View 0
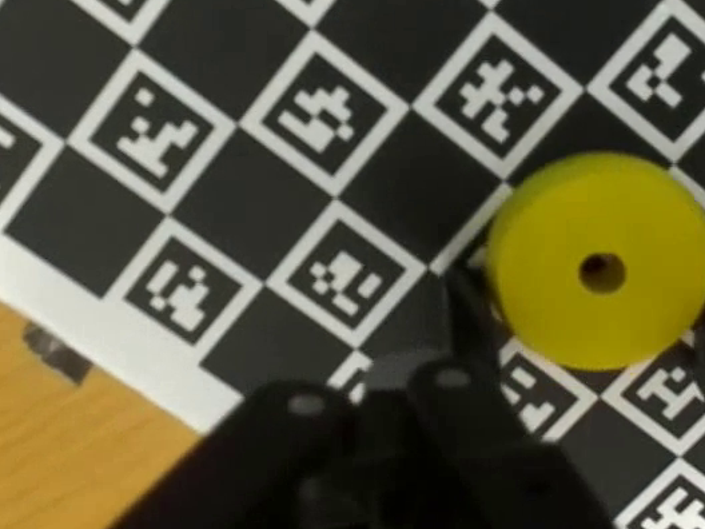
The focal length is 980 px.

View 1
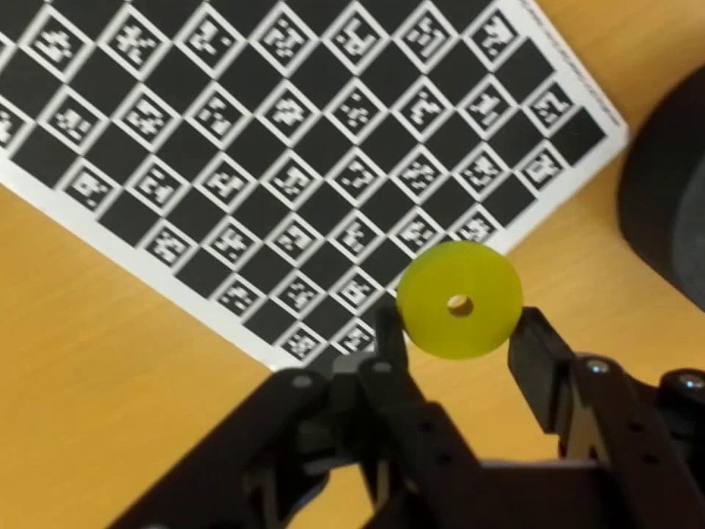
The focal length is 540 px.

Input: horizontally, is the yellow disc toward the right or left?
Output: right
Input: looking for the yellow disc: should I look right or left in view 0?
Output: right
